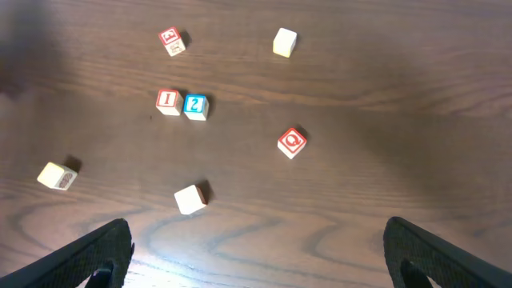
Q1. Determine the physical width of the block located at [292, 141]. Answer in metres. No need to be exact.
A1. Maybe 0.04 m.

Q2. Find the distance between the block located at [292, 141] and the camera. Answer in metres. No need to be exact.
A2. The depth is 0.37 m.

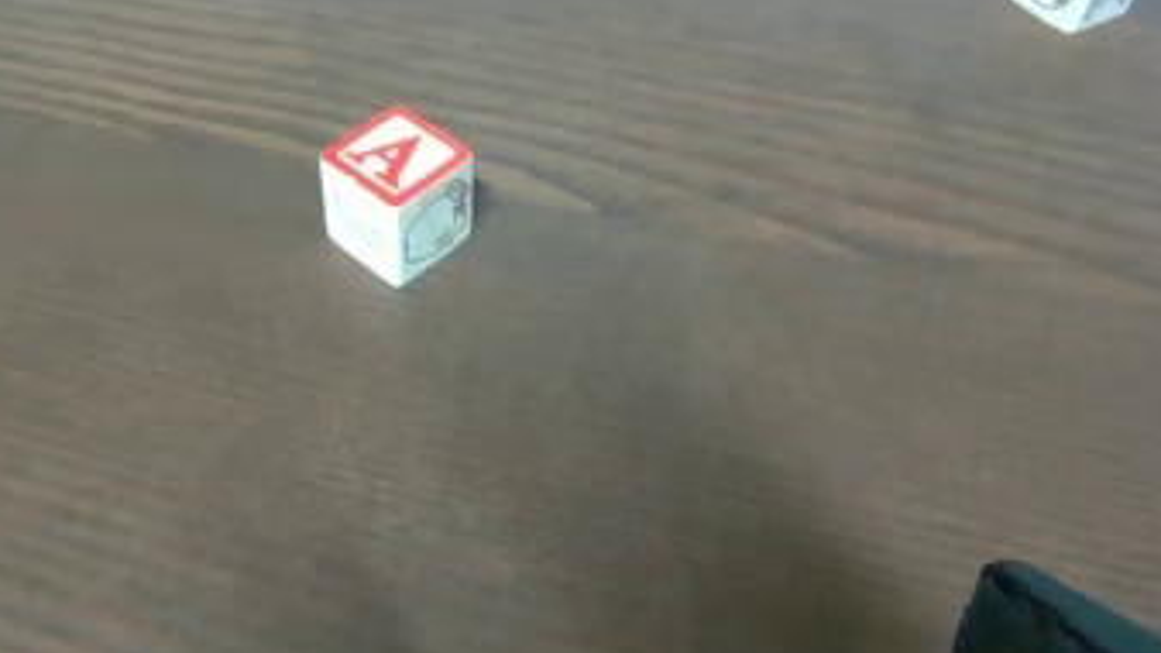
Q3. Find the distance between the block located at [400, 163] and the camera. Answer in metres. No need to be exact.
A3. The depth is 0.29 m.

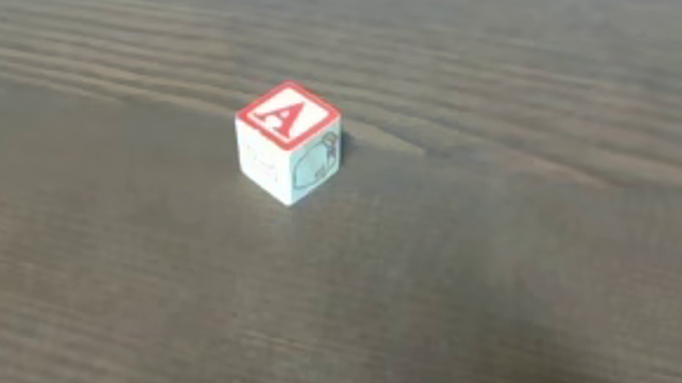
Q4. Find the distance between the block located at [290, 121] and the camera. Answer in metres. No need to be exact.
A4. The depth is 0.29 m.

